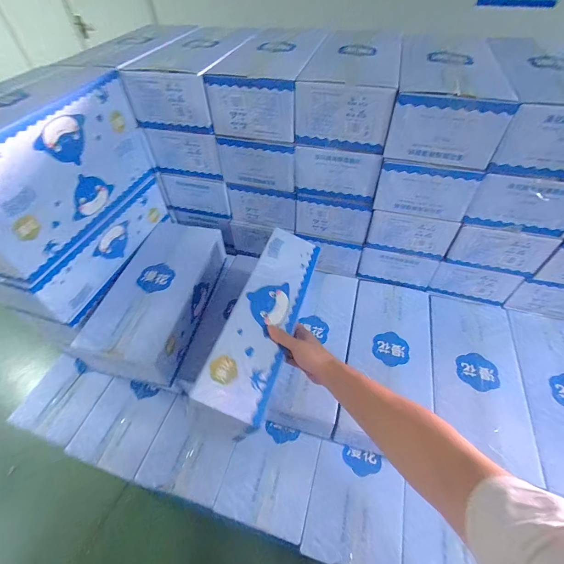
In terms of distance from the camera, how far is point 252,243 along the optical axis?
883mm

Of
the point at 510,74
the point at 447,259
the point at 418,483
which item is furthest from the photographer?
the point at 447,259

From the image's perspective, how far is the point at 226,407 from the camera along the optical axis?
45.3 centimetres

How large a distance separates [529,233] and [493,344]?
27.0 cm

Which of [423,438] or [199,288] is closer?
[423,438]

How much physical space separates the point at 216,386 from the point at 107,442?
44.3cm

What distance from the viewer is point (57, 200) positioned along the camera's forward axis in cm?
56.7

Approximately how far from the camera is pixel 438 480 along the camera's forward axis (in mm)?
374

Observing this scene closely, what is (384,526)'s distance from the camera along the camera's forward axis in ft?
1.975

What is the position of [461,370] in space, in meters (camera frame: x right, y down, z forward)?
(0.408, 0.201, 0.689)

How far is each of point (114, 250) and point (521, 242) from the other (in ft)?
3.034

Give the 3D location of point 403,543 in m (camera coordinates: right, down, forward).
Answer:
(0.236, 0.504, 0.585)

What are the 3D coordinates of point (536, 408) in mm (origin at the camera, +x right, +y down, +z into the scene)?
(533, 266, 634)

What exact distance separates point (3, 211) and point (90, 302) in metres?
0.266

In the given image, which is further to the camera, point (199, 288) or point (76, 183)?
point (199, 288)

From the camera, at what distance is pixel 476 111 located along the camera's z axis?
19.79 inches

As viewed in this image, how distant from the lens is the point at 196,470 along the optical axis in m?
0.673

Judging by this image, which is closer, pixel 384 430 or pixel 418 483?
pixel 418 483

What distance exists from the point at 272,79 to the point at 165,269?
0.470 m

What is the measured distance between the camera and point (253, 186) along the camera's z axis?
773mm

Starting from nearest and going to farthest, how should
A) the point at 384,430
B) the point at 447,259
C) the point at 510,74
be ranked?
1. the point at 384,430
2. the point at 510,74
3. the point at 447,259

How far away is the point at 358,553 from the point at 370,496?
3.87 inches

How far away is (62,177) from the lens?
1.846 ft
